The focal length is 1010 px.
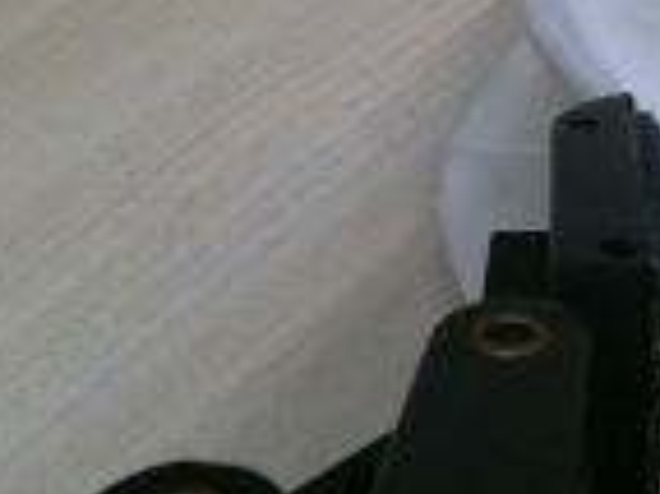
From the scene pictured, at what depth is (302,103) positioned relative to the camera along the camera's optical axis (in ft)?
0.485

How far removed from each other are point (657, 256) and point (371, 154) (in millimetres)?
70

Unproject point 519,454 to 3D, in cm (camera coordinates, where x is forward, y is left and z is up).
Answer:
(6.1, -1.2, -1.3)

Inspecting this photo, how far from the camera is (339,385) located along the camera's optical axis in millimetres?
132

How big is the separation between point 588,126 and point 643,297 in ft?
0.088

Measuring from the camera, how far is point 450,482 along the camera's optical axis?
0.198 ft

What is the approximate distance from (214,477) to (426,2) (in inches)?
4.00

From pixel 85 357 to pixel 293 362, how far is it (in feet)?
0.082

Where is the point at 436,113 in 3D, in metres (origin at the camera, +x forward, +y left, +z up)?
(0.145, -0.015, 0.019)

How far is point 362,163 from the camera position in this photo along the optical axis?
0.143 metres

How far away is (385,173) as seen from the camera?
0.468 feet

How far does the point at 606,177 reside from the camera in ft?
0.286

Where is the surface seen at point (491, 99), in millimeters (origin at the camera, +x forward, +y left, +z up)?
(140, -23, 21)

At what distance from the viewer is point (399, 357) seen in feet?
0.435

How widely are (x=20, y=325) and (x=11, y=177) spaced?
21 mm

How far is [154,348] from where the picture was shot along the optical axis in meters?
0.136

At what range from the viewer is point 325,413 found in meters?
0.131

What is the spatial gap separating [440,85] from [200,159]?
3.5 cm
